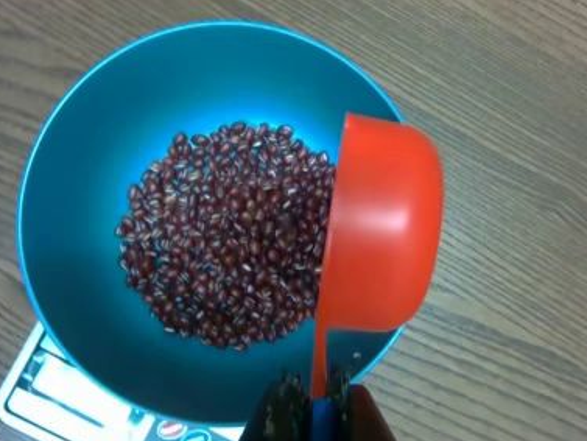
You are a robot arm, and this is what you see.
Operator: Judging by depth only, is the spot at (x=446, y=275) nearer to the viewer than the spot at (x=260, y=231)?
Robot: Nope
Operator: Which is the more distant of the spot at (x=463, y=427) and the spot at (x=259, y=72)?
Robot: The spot at (x=463, y=427) is the farther one.
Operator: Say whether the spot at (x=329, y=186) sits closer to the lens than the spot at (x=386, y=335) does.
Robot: Nope
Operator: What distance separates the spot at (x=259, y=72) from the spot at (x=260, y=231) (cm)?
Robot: Roughly 8 centimeters.
